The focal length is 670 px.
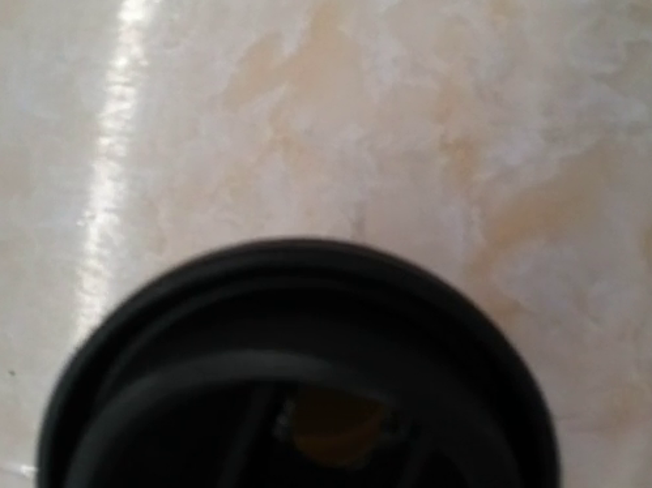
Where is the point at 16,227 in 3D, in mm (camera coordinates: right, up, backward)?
(-107, 6, -219)

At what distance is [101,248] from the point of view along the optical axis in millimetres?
219

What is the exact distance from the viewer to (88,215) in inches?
8.58

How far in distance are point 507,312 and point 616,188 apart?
0.184 ft

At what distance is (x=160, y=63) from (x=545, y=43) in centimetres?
12.8

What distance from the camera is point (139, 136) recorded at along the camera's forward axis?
215mm

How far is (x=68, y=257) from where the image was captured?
0.719 ft

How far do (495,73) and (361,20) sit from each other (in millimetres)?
47

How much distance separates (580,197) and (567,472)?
0.098 meters

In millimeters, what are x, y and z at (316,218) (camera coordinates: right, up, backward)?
(-3, 8, -217)

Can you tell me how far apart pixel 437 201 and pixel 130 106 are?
0.348ft

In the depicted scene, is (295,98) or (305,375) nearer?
(305,375)

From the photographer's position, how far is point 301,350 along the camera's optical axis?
0.272ft

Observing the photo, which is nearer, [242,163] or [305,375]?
[305,375]

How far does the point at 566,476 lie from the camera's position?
0.732 ft

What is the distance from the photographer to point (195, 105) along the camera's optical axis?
214mm

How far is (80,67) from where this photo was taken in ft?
0.701

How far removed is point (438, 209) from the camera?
21.6 cm

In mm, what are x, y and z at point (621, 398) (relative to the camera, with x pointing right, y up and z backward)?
(104, -55, -220)

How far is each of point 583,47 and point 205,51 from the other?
12.6cm

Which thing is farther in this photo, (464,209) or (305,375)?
(464,209)
